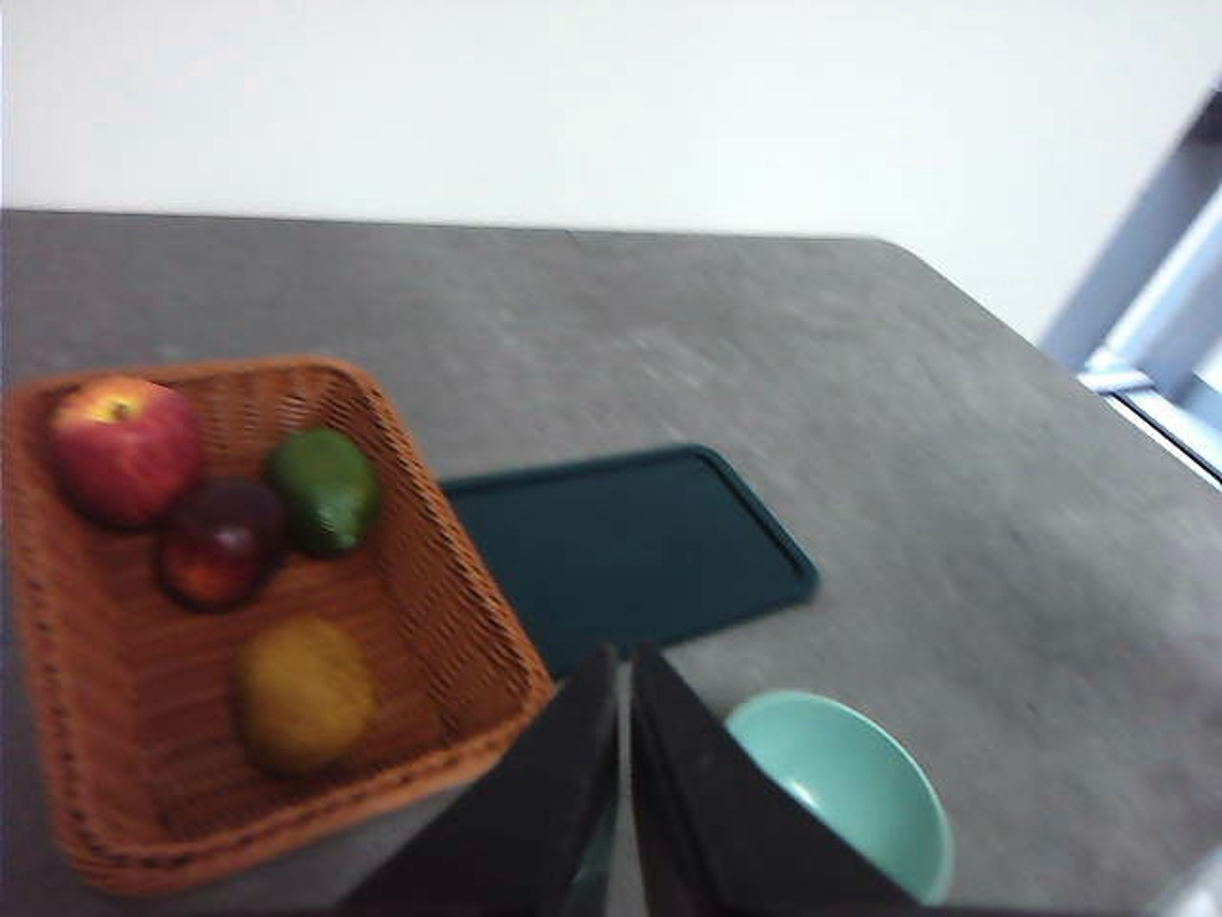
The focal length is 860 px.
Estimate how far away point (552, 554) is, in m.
0.556
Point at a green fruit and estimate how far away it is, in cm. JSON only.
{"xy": [325, 478], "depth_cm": 46.4}
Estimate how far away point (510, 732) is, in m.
0.381
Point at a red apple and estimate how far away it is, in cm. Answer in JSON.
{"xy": [125, 434], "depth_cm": 42.4}
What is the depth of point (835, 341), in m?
0.936
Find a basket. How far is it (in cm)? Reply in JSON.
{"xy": [163, 807], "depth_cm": 36.6}
